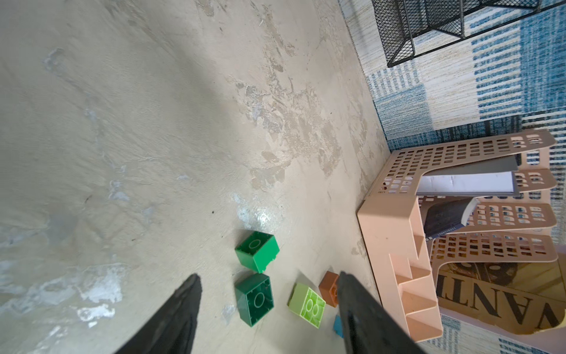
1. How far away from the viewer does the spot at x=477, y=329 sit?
62.2 cm.
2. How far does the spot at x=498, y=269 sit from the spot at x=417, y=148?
29.8 cm.
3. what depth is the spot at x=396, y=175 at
45.3 cm.
